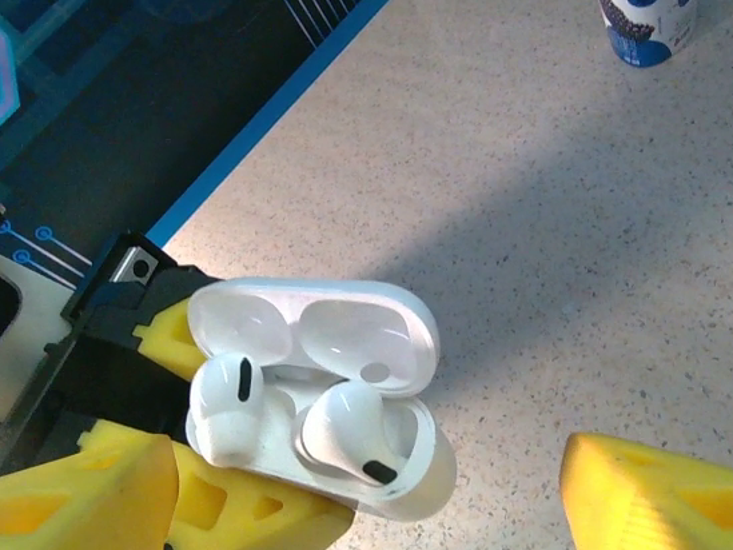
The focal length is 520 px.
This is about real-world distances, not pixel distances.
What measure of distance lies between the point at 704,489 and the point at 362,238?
0.422 meters

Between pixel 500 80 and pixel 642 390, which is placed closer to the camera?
pixel 642 390

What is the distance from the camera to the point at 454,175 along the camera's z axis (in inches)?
18.63

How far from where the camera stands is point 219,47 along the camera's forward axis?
66.6cm

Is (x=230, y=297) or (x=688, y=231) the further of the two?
(x=688, y=231)

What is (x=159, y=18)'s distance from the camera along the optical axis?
1.990 feet

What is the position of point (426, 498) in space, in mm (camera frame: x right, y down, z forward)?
(13, 47, 111)

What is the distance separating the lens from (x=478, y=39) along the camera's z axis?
0.563m

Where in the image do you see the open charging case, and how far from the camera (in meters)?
[401, 479], 0.104 meters

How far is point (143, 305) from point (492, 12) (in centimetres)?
56.9

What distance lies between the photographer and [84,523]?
0.065 m

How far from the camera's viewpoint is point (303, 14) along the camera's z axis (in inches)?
28.31

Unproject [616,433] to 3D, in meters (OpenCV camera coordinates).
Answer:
(0.144, 0.091, 0.302)

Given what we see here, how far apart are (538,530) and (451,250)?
21.4 cm

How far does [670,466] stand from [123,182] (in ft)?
2.285

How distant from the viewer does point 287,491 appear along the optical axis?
0.394 feet

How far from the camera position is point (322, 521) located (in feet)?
0.398
